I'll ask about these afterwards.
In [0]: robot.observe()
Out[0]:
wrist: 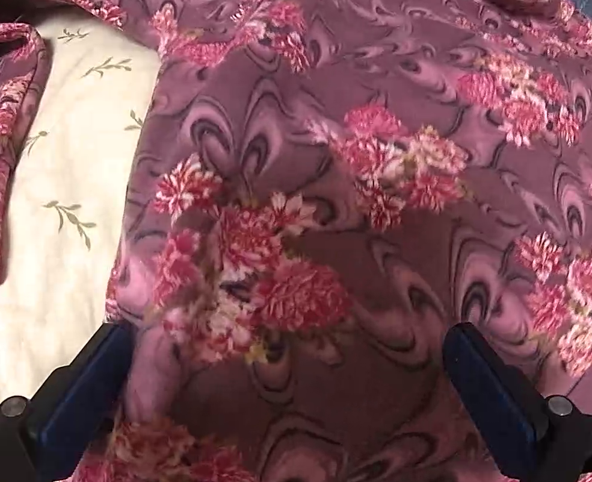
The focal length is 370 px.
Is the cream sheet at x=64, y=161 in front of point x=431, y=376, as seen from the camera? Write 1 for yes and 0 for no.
0
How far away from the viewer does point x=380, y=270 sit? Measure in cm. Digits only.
10.7
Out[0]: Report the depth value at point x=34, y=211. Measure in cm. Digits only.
11.5
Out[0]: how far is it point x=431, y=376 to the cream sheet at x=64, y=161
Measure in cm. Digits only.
15.4
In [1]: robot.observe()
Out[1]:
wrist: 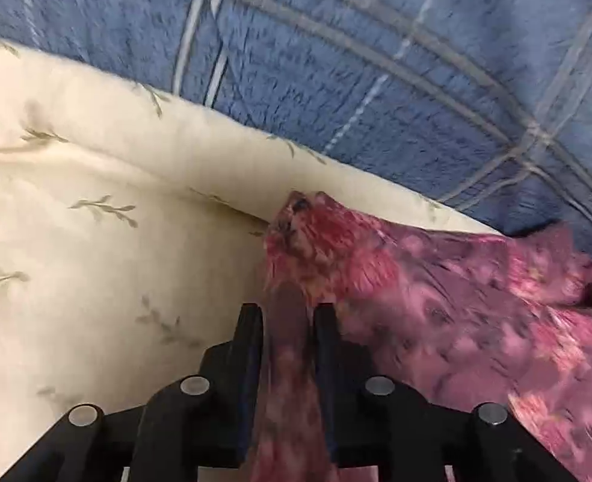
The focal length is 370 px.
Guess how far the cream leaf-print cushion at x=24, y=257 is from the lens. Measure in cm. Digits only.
10.3
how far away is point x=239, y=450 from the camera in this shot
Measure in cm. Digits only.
6.7
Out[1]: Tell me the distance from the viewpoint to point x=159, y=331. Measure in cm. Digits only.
11.5
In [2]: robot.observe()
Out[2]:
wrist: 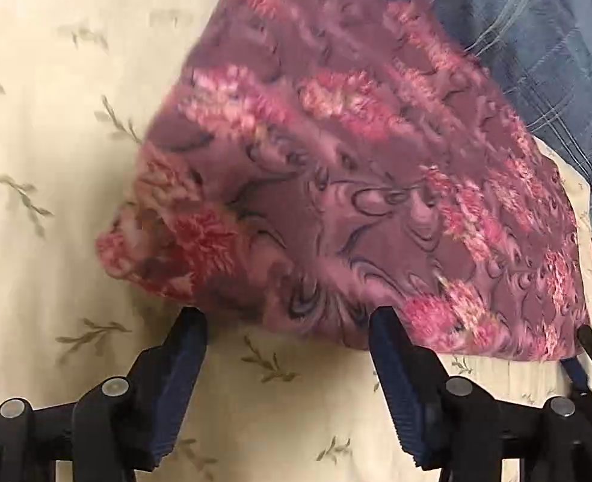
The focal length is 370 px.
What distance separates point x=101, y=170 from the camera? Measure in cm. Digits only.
12.1
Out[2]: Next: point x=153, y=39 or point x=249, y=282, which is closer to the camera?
point x=249, y=282
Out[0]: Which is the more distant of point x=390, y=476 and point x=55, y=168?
point x=55, y=168
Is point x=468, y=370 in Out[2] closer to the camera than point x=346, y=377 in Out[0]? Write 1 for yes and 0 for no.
0
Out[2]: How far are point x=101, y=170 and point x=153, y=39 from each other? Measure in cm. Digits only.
7.7
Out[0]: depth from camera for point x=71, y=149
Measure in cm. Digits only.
12.9
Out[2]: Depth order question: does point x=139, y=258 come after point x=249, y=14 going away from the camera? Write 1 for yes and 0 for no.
0
